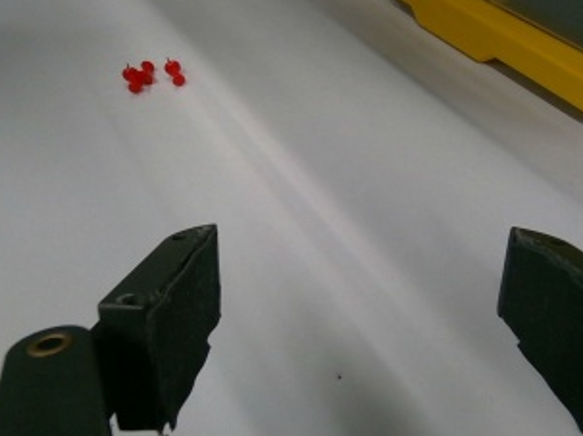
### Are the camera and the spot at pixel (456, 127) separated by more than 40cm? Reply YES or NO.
NO

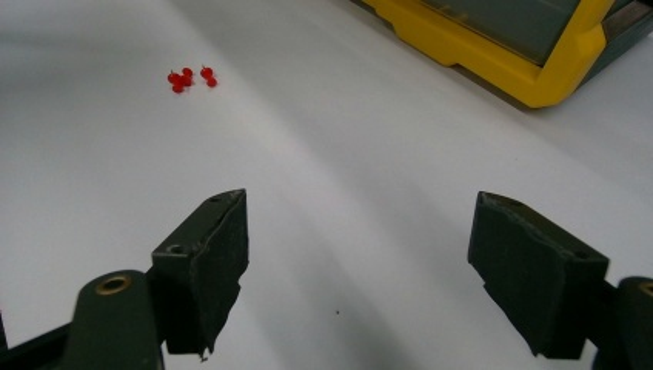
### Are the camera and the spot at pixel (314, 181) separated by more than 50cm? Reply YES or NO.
NO

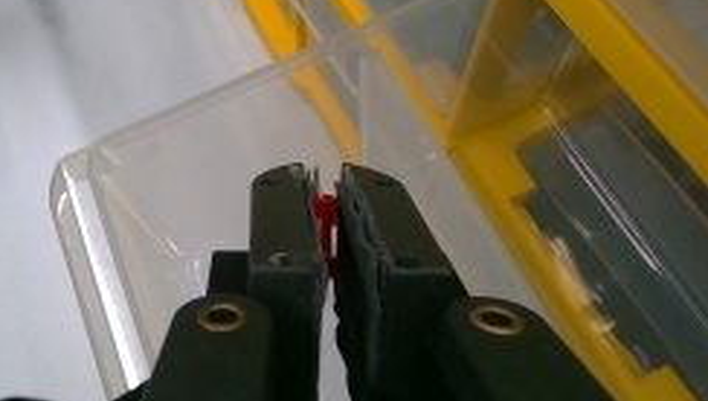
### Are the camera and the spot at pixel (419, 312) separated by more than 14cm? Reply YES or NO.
NO

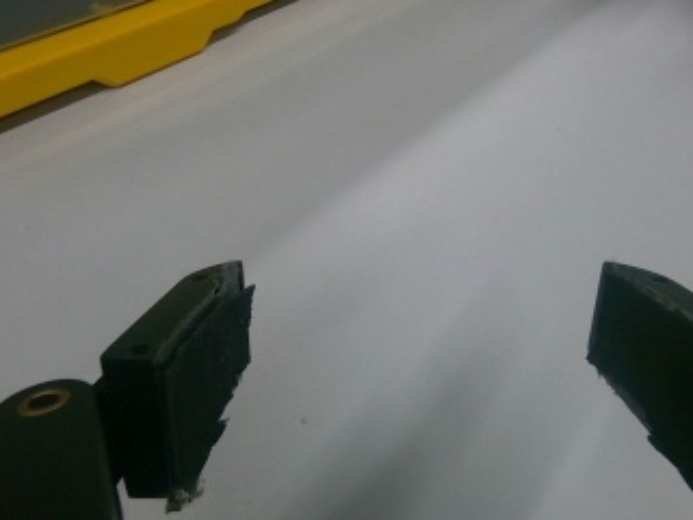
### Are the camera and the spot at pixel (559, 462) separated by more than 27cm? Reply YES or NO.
NO

